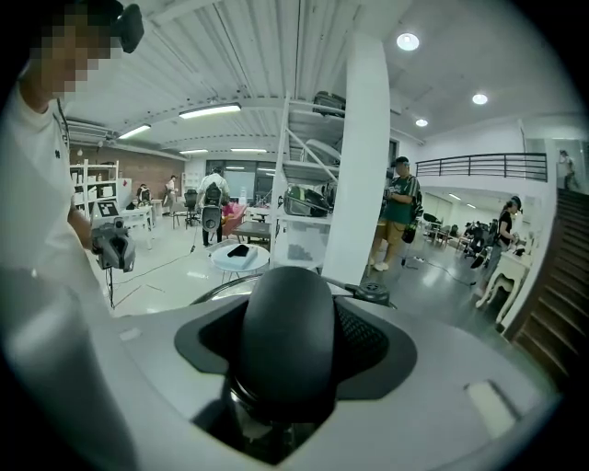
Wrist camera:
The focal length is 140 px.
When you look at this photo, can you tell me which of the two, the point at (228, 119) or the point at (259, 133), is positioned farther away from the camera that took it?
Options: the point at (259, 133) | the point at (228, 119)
the point at (259, 133)
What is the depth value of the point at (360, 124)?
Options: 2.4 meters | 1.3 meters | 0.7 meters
0.7 meters
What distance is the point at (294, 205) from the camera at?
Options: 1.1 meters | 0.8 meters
1.1 meters
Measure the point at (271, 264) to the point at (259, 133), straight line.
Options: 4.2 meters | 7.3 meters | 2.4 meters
4.2 meters
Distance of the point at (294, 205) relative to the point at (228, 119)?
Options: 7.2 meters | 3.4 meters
3.4 meters
